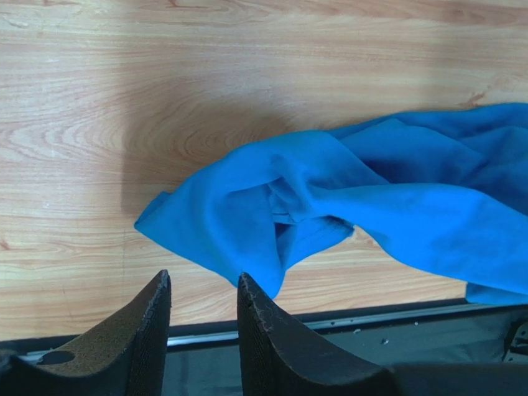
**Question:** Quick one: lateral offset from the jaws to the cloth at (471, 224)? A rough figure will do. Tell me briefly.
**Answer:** For the cloth: 7 inches to the right.

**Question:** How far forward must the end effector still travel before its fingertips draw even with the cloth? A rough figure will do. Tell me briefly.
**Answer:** Something like 3 inches.

